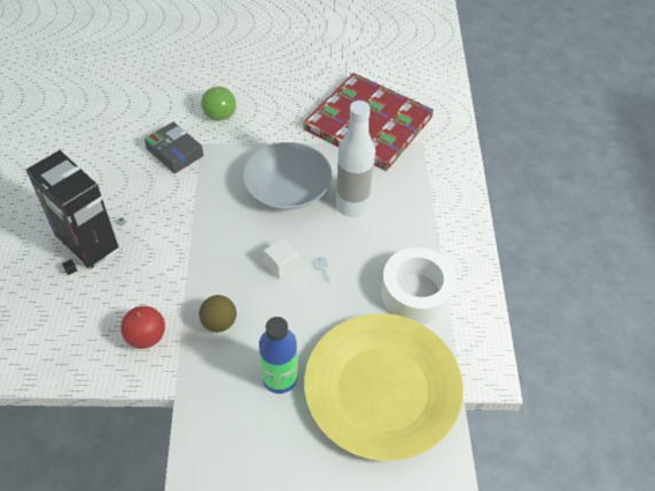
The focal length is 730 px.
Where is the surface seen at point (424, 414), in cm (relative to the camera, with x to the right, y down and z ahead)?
(14.0, 24.2, 105.6)

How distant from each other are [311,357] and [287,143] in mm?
423

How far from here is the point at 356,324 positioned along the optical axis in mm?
1124

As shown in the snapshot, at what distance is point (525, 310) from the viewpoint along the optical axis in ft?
7.09

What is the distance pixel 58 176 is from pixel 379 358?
55.1cm

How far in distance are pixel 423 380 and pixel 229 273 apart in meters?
0.36

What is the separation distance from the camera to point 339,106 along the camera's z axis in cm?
140.5

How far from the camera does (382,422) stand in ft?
3.44

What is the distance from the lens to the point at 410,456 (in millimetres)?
1000

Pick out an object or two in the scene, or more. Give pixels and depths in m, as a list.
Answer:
- bottle (278, 356): 0.989 m
- box (385, 120): 1.385 m

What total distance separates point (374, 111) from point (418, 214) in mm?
245

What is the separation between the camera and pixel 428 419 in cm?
104.7

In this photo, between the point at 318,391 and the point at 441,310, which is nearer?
the point at 318,391

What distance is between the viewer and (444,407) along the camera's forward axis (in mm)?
1053

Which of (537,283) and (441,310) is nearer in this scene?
(441,310)

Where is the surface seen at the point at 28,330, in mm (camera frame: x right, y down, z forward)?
(-453, 129, 1129)

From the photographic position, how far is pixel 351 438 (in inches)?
40.27

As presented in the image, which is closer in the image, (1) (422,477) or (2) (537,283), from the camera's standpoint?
(1) (422,477)
